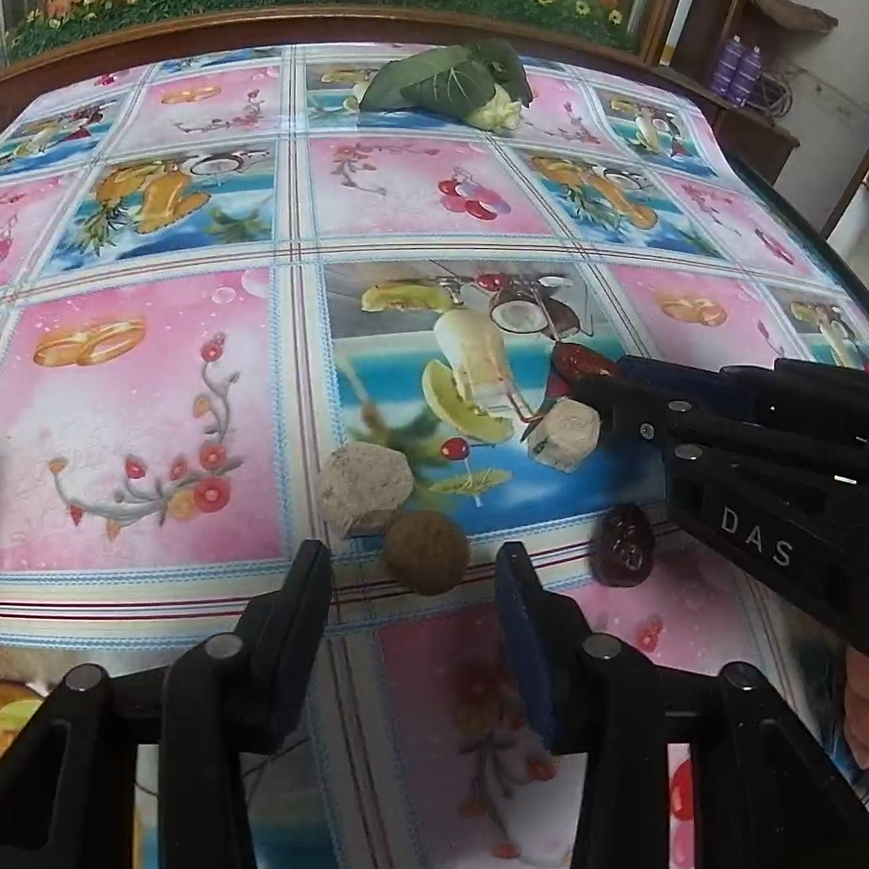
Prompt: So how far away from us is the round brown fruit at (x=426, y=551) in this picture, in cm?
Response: 11.9 centimetres

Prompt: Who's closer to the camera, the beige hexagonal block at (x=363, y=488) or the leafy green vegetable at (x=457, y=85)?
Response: the beige hexagonal block

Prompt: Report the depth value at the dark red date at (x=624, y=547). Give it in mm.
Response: 129 millimetres

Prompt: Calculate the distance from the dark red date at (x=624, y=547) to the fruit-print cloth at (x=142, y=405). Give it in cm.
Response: 16.2 centimetres

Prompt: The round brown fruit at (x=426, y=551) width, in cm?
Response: 2.3 centimetres

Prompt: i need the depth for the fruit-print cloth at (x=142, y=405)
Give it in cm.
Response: 15.1 centimetres

